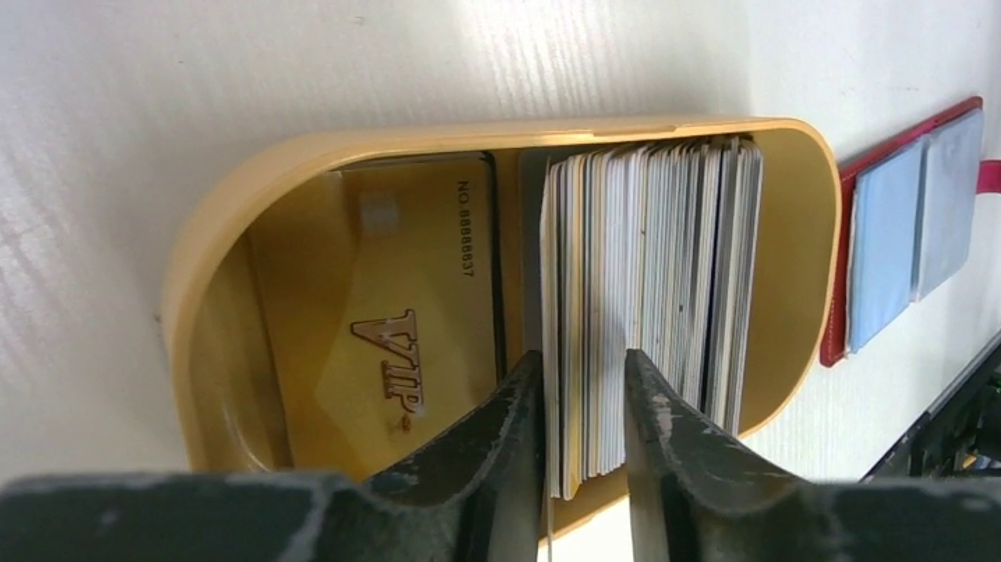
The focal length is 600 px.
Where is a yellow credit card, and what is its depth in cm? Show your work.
Position in the image: (375, 269)
Edge pixels: (268, 332), (497, 304)
Span in the image = sqrt((497 - 268)^2 + (332 - 304)^2) = 231 px
Real span: about 5.5 cm
Depth = focal length * real span / span in the image = 600 * 5.5 / 231 = 14.3 cm
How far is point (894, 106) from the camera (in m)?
0.291
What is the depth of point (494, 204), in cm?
15.4
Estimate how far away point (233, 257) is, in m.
0.122
